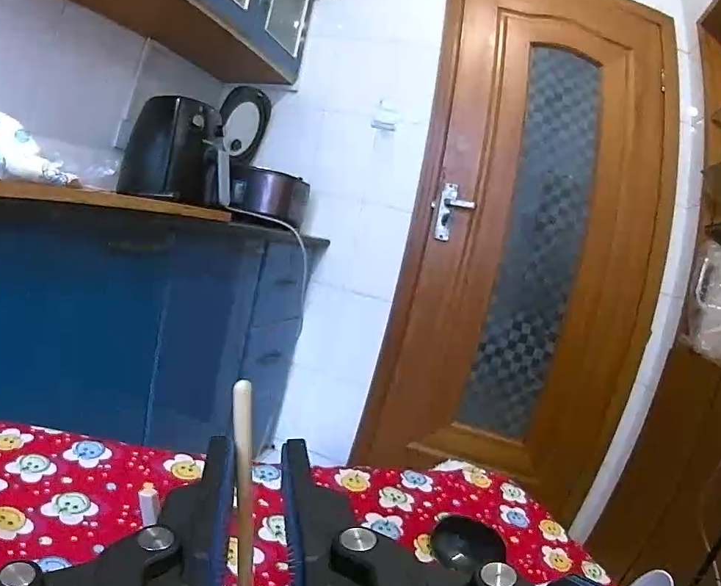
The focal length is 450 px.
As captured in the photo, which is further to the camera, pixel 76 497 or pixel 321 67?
pixel 321 67

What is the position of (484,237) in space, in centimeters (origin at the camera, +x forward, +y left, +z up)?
(136.7, -38.7, 17.3)

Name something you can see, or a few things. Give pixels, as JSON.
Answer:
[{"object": "chopstick", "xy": [242, 565]}]

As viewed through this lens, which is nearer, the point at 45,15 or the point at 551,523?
the point at 551,523

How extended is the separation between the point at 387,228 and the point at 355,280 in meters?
0.199

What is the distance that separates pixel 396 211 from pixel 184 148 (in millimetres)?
707

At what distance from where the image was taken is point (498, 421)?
4.598ft

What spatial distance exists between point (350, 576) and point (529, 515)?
1.416 ft

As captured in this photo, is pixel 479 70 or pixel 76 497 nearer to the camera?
pixel 76 497

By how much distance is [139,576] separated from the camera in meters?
0.057

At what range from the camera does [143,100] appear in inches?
46.40

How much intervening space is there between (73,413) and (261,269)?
0.627m

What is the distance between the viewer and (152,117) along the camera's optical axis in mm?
988

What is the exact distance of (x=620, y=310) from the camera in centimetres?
129.0

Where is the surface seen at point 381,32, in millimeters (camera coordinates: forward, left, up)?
(1424, -119, 918)

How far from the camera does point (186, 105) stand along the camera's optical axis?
3.228 feet

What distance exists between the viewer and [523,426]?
138.7 cm

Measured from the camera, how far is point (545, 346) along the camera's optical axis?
1.356 meters
